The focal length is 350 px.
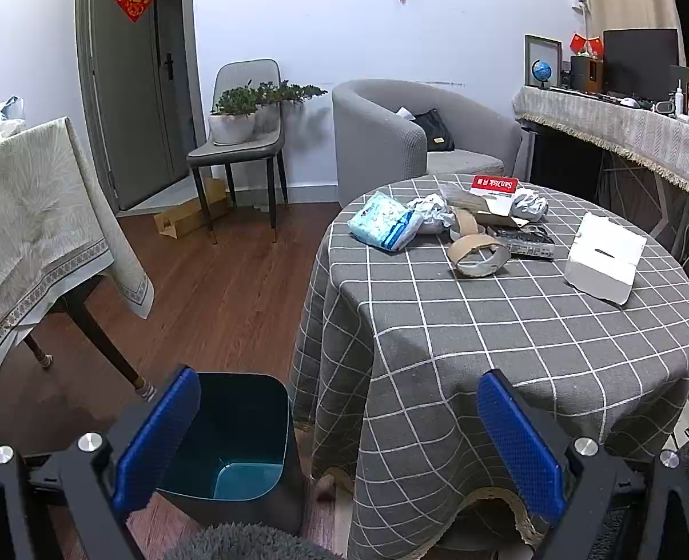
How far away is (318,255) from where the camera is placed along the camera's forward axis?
0.426 metres

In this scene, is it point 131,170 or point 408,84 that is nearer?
point 408,84

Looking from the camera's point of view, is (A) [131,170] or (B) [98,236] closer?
(B) [98,236]

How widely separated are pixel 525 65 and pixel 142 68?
254.9 cm

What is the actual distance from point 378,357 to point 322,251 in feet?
0.594

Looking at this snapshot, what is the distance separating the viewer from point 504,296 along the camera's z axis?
11.47 inches

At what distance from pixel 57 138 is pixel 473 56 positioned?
1.812 m

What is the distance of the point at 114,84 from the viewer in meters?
1.750

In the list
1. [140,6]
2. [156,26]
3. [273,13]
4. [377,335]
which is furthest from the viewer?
[156,26]

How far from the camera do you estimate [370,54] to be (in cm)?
149.0

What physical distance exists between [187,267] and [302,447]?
1.021 metres

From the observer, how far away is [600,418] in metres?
0.184

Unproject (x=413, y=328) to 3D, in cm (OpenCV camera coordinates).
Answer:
(5.2, 3.7, 26.2)

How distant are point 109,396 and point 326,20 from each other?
183.1cm

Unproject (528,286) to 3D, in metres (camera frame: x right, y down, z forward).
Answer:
(0.175, 0.007, 0.302)

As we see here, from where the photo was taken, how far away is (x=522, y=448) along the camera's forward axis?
0.077m

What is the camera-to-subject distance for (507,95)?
5.119 ft

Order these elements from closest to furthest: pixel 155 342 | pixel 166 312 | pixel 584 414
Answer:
pixel 584 414 < pixel 155 342 < pixel 166 312

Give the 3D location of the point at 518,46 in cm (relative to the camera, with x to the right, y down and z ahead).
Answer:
(94.2, -123.2, 139.5)

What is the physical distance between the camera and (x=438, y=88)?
1488 mm

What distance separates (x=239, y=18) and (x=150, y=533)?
6.822ft

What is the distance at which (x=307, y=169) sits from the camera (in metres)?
1.847

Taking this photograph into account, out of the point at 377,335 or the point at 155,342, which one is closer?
the point at 377,335
